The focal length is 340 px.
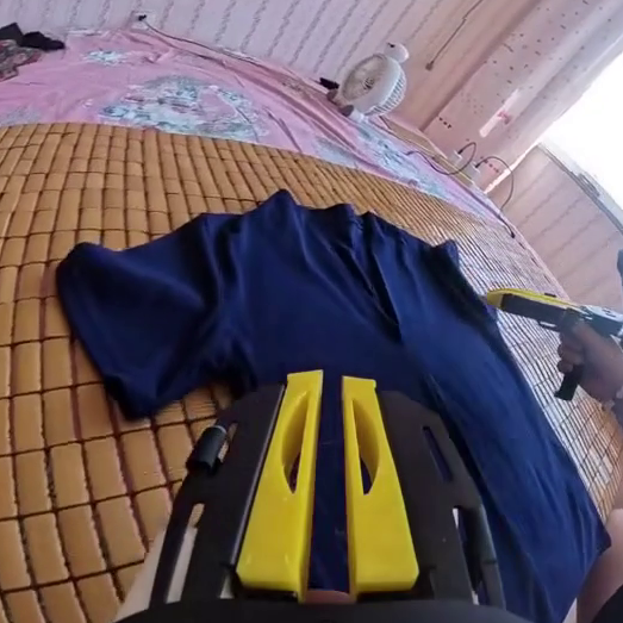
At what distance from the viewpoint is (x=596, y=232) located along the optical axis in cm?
127.9

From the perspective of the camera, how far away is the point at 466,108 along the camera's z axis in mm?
1730

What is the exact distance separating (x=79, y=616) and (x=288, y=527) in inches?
6.49

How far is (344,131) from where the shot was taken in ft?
2.87

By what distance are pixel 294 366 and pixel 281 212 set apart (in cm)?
21.0

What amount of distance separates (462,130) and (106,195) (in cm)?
206.0

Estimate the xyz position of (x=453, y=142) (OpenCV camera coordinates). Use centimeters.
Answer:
(81.5, -104.8, 180.9)

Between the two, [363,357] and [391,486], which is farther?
[363,357]

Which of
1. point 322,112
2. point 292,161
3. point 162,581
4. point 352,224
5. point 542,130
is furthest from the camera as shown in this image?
point 542,130

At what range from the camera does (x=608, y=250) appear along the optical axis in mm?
1233

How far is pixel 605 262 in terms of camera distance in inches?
48.92

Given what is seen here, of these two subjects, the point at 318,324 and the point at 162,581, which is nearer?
the point at 162,581

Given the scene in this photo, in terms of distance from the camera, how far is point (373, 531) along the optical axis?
0.199ft

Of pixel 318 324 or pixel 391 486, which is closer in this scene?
pixel 391 486

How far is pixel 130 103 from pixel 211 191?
326mm

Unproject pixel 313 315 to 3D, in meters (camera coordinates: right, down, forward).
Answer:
(0.002, 0.003, 0.334)

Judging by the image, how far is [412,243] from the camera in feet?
1.75

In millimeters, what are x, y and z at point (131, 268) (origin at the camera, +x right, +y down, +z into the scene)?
(-140, -38, 246)

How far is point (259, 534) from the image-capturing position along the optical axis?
0.201 feet

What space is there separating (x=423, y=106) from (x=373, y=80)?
1125 millimetres

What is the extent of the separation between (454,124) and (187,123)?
184.8 centimetres

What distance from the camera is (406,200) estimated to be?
0.72 metres

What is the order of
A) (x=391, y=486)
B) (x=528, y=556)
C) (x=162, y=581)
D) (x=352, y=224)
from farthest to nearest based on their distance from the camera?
(x=352, y=224)
(x=528, y=556)
(x=391, y=486)
(x=162, y=581)
